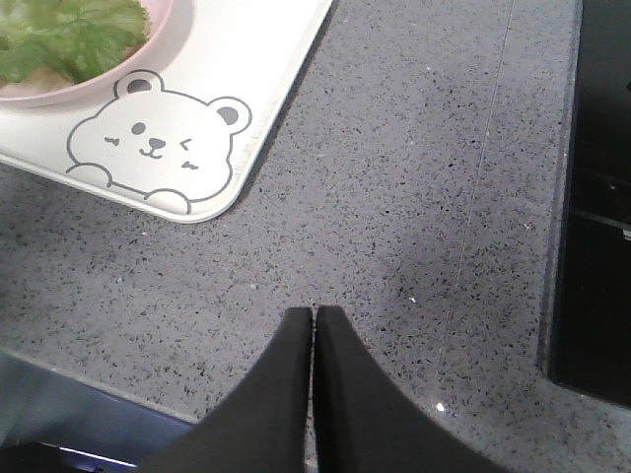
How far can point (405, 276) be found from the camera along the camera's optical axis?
0.997 feet

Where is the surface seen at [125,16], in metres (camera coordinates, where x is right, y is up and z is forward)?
(-0.144, 0.154, 0.369)

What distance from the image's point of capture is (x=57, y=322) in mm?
275

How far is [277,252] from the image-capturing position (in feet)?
1.003

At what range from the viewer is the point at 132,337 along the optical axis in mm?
274

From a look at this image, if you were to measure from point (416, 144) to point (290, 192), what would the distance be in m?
0.101

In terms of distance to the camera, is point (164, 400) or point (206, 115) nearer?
point (164, 400)

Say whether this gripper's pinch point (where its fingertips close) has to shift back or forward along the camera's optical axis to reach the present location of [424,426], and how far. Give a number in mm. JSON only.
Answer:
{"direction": "back", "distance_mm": 51}

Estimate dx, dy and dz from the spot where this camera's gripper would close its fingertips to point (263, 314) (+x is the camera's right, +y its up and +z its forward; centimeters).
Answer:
(-3.1, -2.5, 16.5)

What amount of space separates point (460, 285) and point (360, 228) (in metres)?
0.072

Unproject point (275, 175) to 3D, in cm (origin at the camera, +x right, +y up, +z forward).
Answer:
(-2.8, 3.1, 33.4)

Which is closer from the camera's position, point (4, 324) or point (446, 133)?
point (4, 324)

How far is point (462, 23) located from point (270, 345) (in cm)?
40.2

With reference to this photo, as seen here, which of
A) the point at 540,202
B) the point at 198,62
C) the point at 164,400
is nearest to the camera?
the point at 164,400

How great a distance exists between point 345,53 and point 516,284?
220mm

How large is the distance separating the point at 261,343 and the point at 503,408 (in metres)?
0.138

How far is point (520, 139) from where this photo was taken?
1.194 ft

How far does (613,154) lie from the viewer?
35.8 cm

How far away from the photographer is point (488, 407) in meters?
0.269

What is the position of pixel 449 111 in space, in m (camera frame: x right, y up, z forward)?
(0.100, 0.083, 0.372)

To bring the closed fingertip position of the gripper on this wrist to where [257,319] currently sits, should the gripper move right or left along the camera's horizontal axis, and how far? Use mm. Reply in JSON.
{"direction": "left", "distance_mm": 34}

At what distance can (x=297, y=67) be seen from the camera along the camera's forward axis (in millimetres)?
365

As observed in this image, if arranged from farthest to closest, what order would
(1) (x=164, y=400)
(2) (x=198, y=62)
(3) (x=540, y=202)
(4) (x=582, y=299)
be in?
1. (2) (x=198, y=62)
2. (3) (x=540, y=202)
3. (4) (x=582, y=299)
4. (1) (x=164, y=400)

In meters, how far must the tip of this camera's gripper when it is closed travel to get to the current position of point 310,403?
0.062

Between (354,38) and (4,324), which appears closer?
(4,324)

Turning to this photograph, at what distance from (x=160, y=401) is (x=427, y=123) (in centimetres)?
25.8

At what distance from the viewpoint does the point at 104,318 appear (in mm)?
278
